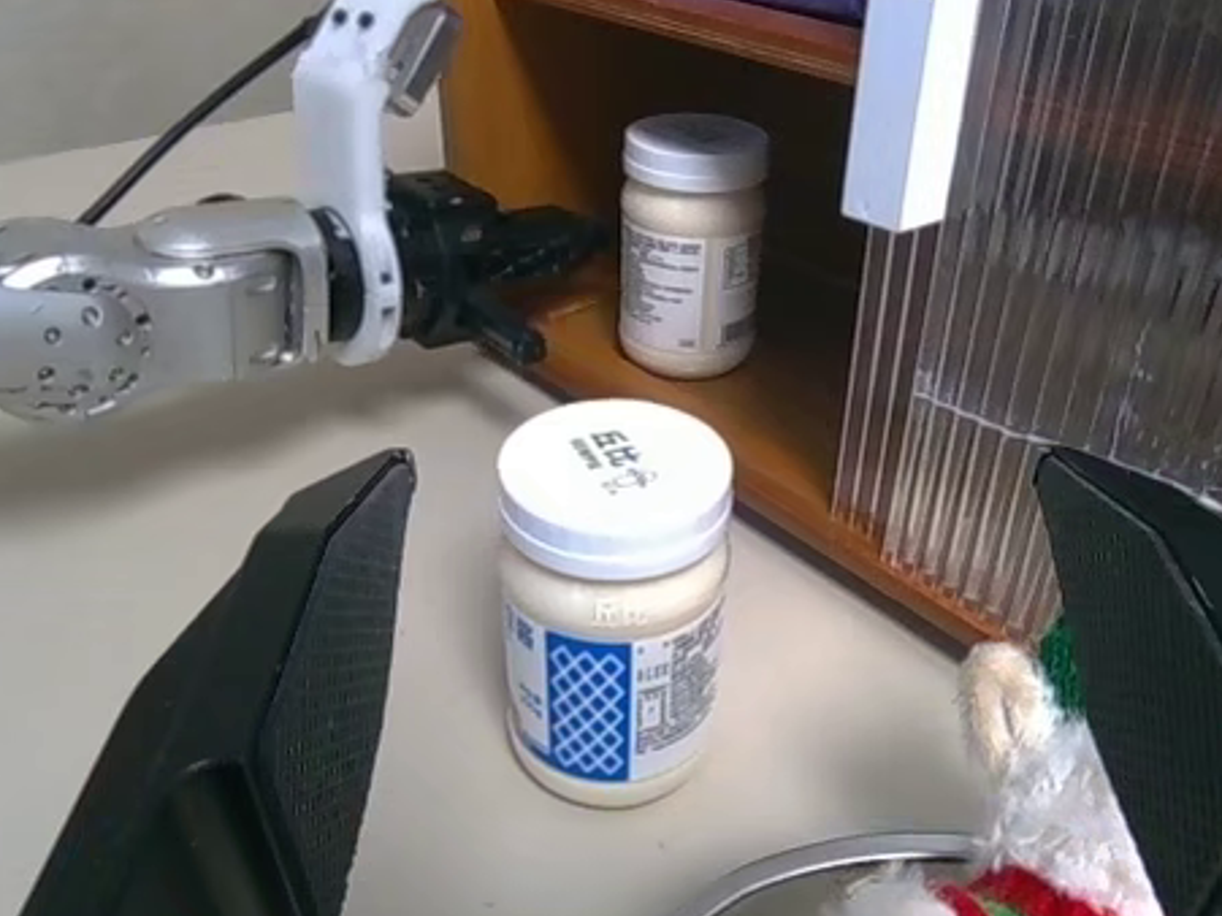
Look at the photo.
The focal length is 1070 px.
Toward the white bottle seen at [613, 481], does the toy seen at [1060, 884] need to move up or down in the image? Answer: up
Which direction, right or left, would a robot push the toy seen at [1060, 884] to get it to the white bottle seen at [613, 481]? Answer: left
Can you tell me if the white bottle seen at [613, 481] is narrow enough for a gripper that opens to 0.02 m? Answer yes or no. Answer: No.
